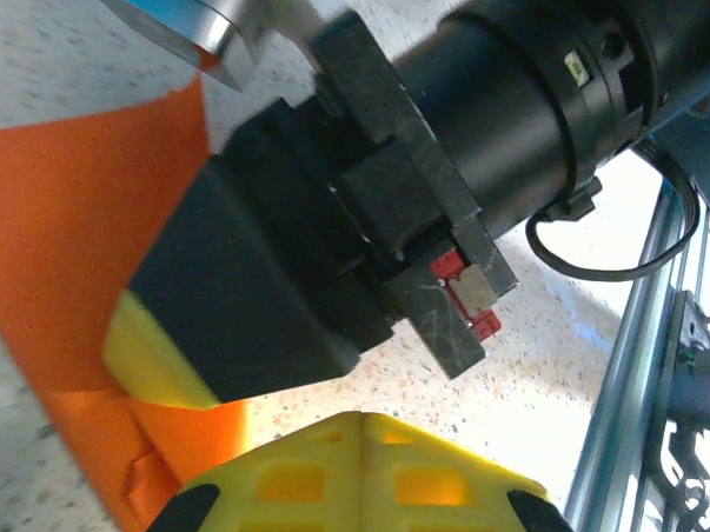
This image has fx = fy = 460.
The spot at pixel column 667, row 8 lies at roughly 10 cm from the camera.
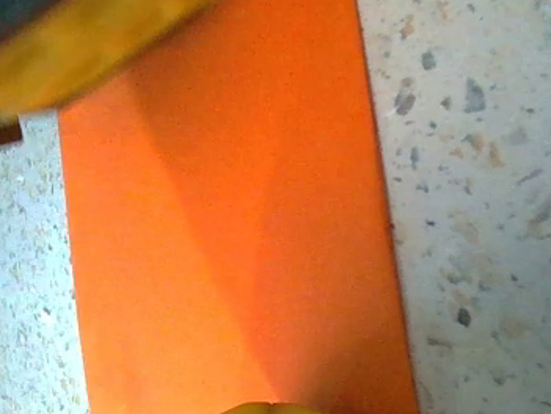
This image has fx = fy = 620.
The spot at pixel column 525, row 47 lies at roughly 6 cm from the camera.
